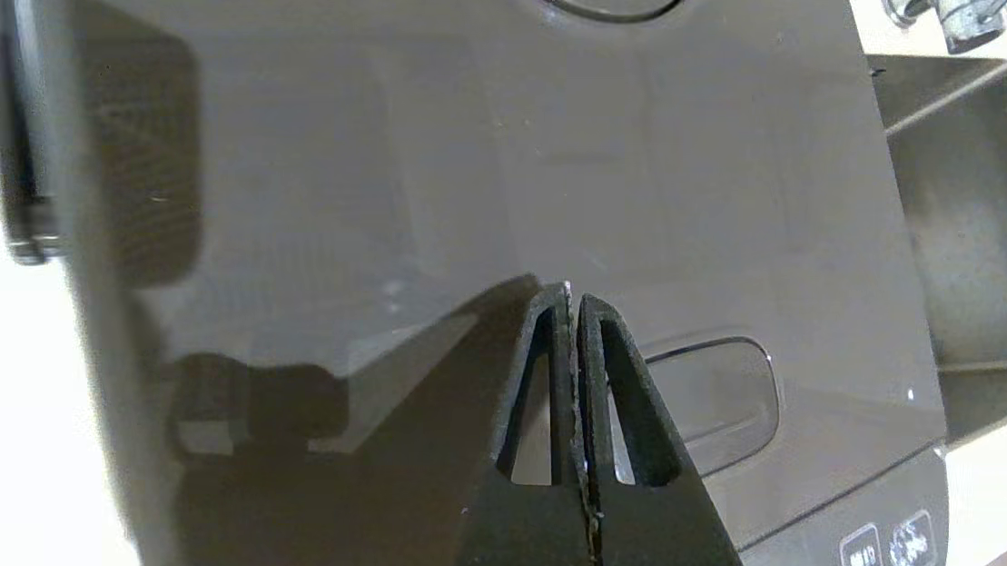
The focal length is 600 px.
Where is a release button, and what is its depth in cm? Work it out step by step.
Location: (718, 400)
Edge pixels: (701, 342), (746, 459)
Apparent span = √((746 - 701)² + (459 - 342)²) = 125 px
Real span ≈ 3.7 cm
Depth = focal length · real span / apparent span = 600 · 3.7 / 125 = 17.8 cm
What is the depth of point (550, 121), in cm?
16.1
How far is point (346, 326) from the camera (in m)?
0.13
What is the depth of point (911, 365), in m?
0.21
